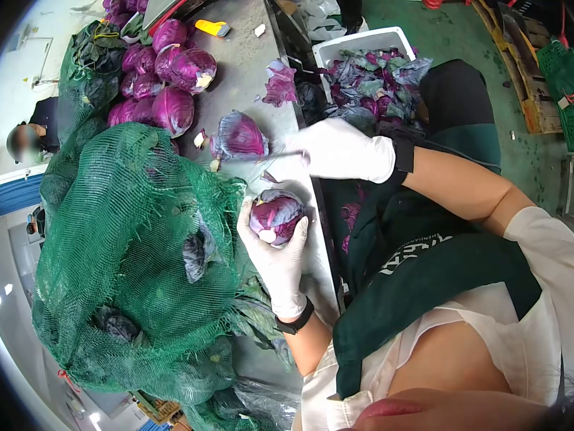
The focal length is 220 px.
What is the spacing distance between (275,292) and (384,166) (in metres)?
0.227

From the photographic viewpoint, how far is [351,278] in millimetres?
446

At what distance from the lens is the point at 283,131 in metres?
0.364

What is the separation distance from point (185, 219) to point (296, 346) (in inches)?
14.82

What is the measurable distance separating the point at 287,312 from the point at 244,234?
0.434 feet

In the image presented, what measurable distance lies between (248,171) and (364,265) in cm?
29.7

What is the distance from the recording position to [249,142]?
39.2 cm

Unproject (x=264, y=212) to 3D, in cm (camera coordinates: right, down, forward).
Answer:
(-3.1, -0.4, 30.3)

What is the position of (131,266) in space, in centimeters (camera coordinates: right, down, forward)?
(-43.4, 14.2, 48.9)

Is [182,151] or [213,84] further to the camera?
[182,151]

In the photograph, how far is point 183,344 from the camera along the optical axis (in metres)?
0.397

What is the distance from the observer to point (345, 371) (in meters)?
0.194

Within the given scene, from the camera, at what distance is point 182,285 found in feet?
1.527

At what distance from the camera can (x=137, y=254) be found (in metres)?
0.506

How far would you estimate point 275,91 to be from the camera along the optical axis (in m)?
0.346

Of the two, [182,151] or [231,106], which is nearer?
[231,106]

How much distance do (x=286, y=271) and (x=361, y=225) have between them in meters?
0.229

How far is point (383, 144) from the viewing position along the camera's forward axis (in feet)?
0.784

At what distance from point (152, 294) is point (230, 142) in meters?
0.406

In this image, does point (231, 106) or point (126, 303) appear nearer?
point (231, 106)

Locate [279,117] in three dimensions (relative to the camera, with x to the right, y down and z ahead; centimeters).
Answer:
(-1.5, -17.0, 36.0)
